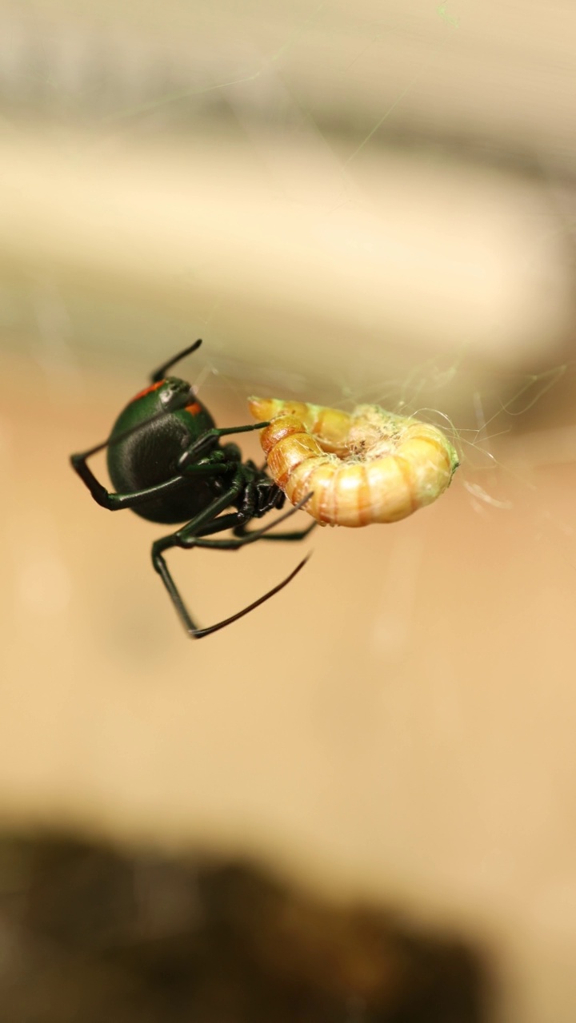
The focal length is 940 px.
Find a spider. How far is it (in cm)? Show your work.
Position in the image: (186, 479)
Edge pixels: (132, 398), (268, 599)
Apparent span = sqrt((268 - 132)^2 + (599 - 398)^2) = 243 px
Real span ≈ 1.5 cm
Depth = focal length * real span / apparent span = 940 * 1.5 / 243 = 5.8 cm
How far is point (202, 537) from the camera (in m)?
0.061
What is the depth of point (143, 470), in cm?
5.9
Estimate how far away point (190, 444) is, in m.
0.057
